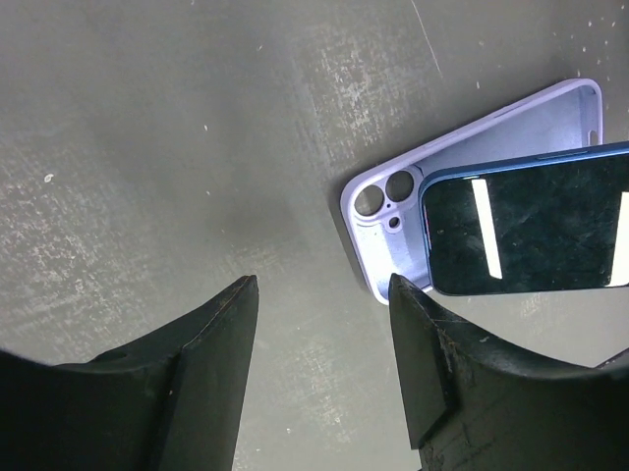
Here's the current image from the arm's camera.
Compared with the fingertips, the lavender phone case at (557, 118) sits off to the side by 12.7 cm right.
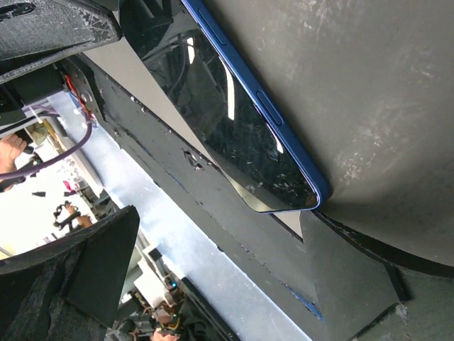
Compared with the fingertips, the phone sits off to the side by 2.0 cm left.
